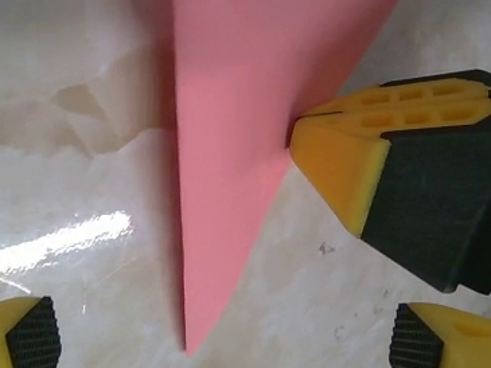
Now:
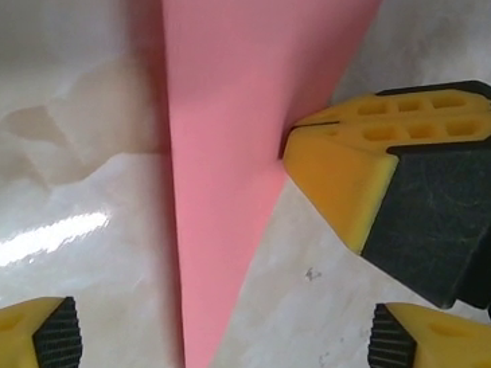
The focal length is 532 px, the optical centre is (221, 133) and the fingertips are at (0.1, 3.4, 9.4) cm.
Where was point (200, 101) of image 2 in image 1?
[208, 91]
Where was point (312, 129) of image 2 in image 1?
[316, 119]
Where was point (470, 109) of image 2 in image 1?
[467, 96]
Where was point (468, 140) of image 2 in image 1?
[460, 124]
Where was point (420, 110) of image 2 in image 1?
[419, 98]
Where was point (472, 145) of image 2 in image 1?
[463, 129]
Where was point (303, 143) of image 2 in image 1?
[306, 131]
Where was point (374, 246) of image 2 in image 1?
[373, 229]
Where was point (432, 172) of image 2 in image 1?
[424, 156]
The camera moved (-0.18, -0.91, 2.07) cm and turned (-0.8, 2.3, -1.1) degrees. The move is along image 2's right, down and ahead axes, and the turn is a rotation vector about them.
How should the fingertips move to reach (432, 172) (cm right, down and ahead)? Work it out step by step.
Match in image 1: (424, 156)
Lens distortion: small
With the camera's turn undone = (424, 156) rotated by (0.8, -2.3, 1.1) degrees = (399, 152)
Parallax in x = 399 - 432 = -33 px
Pixels from centre = 399 - 221 = 178 px
Depth = (focal length * move right - pixels from centre * move ahead) / parallax = (532 * (-0.18) - 178 * 2.07) / (-33) = (-95.76 - 368.46) / (-33) = -464.22 / (-33) = 14.1 cm
Right of the camera = (x - centre x) * depth / focal length = (432 - 221) * 14.1 / 532 = 5.6 cm
Down from the camera = (y - centre y) * depth / focal length = (172 - 133) * 14.1 / 532 = 1.0 cm
From the fingertips = (right, down, depth) - fingertips = (5.6, 1.0, 14.1) - (0.1, 3.4, 9.4) = (5.5, -2.4, 4.7) cm
Between the fingers? no
